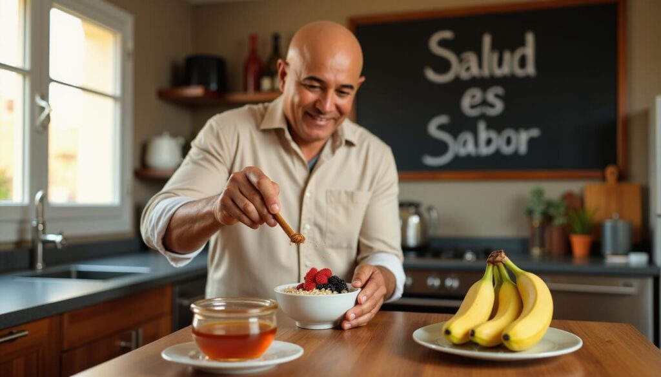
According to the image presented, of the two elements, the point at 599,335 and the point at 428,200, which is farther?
the point at 428,200

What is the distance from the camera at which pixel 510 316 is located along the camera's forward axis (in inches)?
42.7

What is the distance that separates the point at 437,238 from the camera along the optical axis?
3535 millimetres

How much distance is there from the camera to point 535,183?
3.43 metres

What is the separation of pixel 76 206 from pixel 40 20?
860 mm

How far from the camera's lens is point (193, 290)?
2723mm

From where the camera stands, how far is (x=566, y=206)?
3.32 m

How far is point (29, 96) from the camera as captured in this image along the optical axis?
262cm

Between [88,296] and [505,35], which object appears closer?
[88,296]

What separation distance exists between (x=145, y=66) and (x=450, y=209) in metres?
1.93

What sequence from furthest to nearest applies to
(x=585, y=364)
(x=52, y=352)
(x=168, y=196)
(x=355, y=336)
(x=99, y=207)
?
(x=99, y=207) > (x=52, y=352) > (x=168, y=196) > (x=355, y=336) > (x=585, y=364)

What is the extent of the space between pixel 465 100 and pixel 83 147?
2.07 meters

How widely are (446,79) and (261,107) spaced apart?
1.84 meters

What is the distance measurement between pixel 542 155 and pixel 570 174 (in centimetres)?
18

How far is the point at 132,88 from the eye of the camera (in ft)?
11.0

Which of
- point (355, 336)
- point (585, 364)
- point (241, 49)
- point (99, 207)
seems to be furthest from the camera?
point (241, 49)

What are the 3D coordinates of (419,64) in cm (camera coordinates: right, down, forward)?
(52, -72, 358)

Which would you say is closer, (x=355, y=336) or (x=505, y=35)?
(x=355, y=336)

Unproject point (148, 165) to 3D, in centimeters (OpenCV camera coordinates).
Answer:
(-102, -13, 345)

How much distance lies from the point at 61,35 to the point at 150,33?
0.75 m

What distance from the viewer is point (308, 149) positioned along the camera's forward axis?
6.19 feet

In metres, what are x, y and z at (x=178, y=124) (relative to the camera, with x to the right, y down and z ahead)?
(-0.95, -0.40, 3.85)

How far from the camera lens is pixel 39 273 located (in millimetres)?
2516
